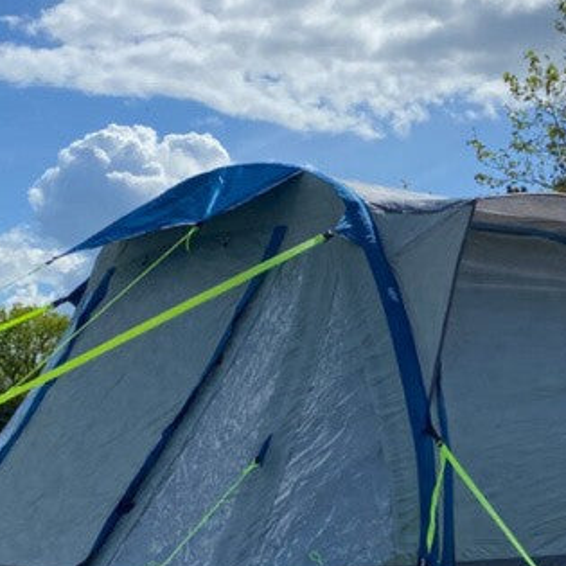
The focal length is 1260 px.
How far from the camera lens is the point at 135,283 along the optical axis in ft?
22.5

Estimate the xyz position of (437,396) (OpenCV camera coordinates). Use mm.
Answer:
(720, 526, 5809)

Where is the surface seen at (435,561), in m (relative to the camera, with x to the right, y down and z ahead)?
(0.69, 1.26, 5.60)

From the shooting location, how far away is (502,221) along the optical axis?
21.0ft

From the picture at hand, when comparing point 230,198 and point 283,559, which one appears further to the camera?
point 230,198

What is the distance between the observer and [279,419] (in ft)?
18.7

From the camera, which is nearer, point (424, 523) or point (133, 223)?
point (424, 523)

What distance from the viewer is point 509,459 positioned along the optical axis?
611 cm

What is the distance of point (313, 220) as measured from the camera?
6.27 metres

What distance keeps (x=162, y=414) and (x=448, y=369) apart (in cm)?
141

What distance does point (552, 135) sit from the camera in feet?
62.8

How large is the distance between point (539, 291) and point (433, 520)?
1.60 metres

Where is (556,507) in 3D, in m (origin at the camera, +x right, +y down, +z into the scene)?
(1.37, 1.12, 6.16)

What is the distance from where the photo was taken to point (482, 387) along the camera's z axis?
6184 millimetres

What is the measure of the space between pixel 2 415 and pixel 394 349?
34454 millimetres

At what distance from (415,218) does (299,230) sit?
63 cm

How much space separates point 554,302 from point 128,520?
8.24ft

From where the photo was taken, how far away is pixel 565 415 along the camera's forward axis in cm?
638

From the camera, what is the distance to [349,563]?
544 cm

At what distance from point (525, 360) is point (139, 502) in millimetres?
2084
